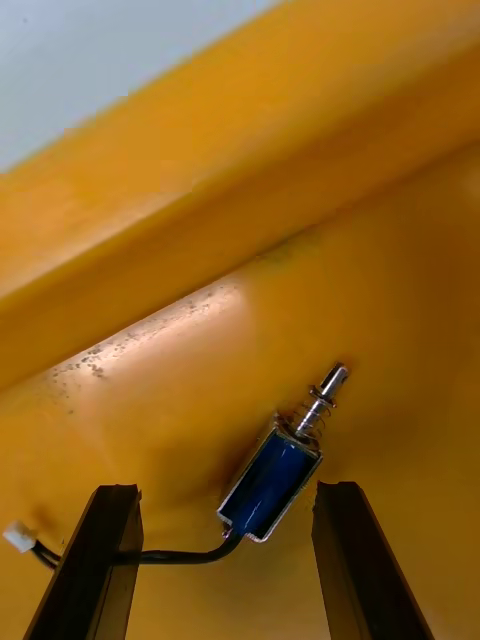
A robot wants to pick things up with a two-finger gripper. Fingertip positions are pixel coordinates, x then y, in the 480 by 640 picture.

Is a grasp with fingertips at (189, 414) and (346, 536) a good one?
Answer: Yes

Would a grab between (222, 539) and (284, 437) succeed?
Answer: No

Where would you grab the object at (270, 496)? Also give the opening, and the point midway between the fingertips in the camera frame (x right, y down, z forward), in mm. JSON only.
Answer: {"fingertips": [[190, 460], [287, 549]], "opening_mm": 39, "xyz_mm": [2, 57, 115]}

